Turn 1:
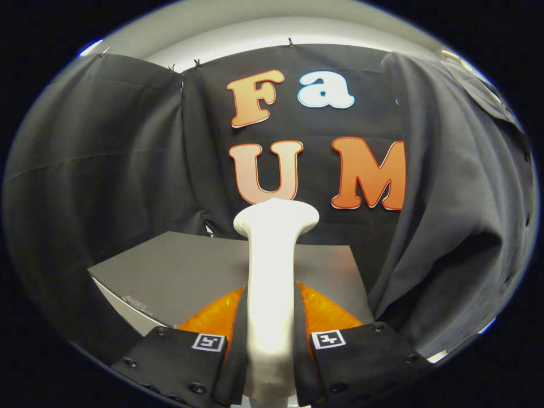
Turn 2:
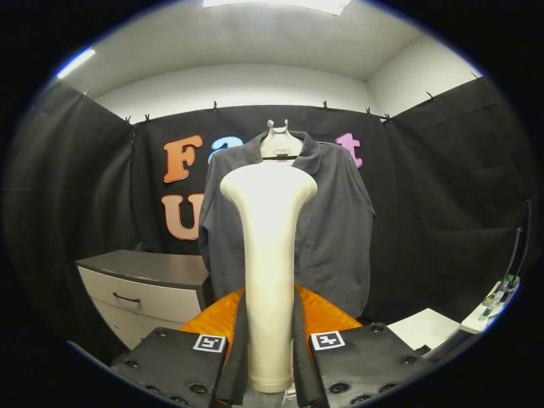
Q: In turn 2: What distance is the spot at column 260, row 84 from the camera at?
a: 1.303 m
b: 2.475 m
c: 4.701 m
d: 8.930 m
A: a
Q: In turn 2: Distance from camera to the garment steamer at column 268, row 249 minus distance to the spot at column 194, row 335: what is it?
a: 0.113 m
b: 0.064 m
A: b
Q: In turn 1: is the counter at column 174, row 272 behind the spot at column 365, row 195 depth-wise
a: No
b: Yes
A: a
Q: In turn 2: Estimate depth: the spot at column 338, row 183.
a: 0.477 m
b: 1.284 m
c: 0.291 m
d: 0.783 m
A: a
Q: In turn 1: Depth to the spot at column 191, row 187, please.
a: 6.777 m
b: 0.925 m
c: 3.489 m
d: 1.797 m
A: b
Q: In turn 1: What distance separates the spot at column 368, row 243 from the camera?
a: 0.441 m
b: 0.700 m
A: b
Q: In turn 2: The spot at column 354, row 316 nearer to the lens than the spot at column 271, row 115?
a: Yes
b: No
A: a
